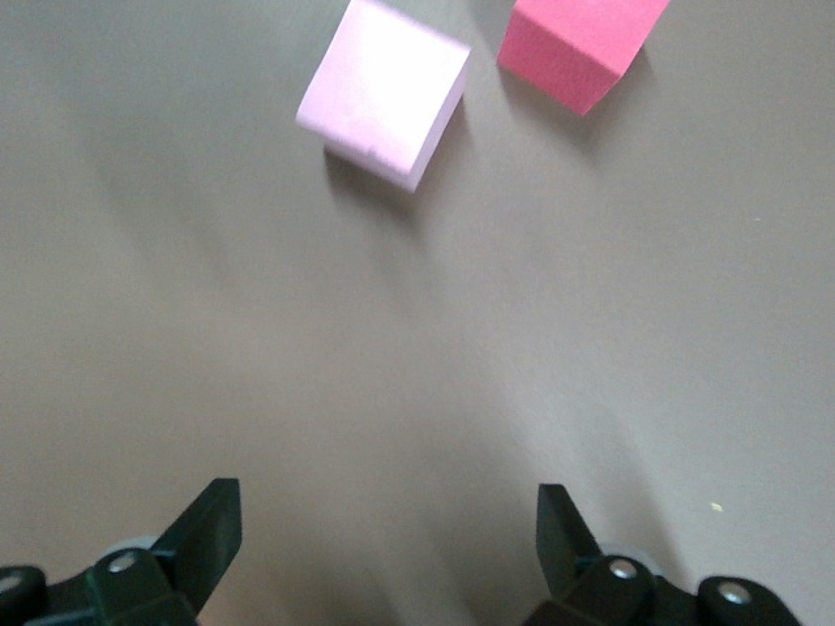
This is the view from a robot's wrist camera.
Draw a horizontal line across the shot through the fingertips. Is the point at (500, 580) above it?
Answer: No.
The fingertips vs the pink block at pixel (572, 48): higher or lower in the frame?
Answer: The fingertips are lower in the frame.
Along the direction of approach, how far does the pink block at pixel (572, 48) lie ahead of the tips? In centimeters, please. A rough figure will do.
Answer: Around 8cm to go.
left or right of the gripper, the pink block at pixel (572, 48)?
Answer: My answer: right.
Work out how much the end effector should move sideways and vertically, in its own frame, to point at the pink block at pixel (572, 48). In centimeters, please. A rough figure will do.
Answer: It's 8cm right and 18cm up in the gripper's frame.
